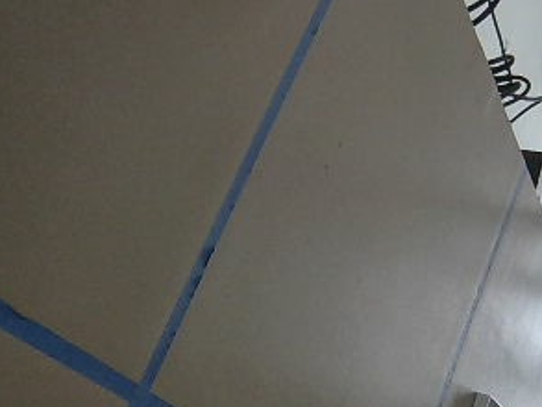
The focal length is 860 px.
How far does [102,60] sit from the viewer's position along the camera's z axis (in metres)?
0.388

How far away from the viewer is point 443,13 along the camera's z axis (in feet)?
2.177

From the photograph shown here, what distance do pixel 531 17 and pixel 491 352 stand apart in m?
0.472

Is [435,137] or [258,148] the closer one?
[258,148]

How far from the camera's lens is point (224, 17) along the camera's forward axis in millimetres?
452

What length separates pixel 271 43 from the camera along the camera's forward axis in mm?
488

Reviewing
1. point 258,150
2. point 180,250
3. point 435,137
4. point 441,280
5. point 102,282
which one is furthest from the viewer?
point 441,280

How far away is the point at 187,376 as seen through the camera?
1.541ft

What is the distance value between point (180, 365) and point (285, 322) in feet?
0.325

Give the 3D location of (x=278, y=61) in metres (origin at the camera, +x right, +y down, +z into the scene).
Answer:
(0.004, -0.081, 0.497)

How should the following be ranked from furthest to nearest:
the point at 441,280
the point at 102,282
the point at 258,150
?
the point at 441,280, the point at 258,150, the point at 102,282

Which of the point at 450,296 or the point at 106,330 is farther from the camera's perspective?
the point at 450,296

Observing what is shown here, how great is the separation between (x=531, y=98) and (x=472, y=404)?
1.579ft

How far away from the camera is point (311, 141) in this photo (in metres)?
0.537

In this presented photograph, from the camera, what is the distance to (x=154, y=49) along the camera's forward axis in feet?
1.355

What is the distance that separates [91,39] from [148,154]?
0.212ft

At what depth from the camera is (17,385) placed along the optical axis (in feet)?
1.228

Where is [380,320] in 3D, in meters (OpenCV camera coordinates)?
(0.084, 0.090, 0.654)

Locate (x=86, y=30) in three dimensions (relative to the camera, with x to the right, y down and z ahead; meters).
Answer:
(-0.080, -0.075, 0.378)

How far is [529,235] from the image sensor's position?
92.0 centimetres

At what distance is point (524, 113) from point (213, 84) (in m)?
0.790

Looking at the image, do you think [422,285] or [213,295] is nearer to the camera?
[213,295]

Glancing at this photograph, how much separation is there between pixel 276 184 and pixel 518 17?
0.676 meters
